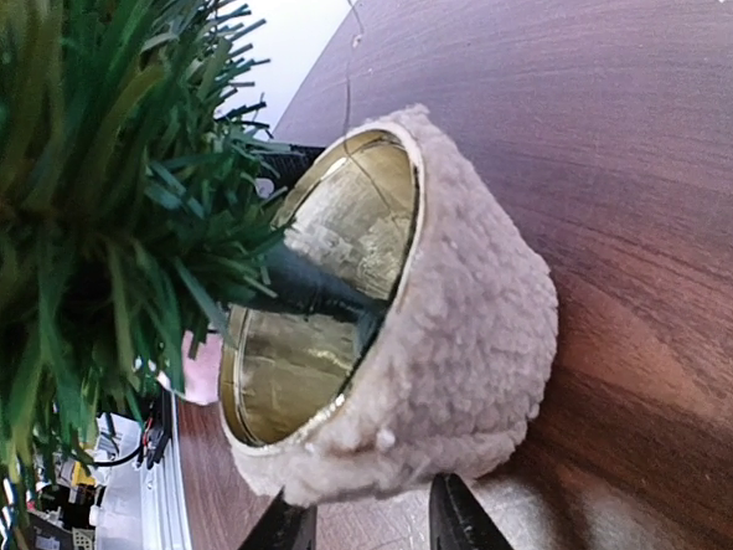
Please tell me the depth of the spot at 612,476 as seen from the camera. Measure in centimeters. 9 centimeters
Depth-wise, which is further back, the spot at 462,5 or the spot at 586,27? the spot at 462,5
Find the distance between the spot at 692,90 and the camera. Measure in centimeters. 10 centimeters
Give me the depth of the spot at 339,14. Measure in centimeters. 64 centimeters
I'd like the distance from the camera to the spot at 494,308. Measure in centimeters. 9 centimeters
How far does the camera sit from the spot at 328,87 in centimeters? 45 centimeters
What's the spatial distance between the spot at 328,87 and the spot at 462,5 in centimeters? 22 centimeters
